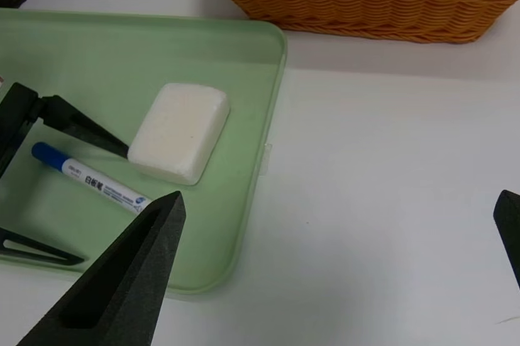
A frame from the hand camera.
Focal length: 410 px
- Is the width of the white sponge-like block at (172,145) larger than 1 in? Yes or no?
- yes
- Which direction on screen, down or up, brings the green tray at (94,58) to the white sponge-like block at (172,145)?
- down
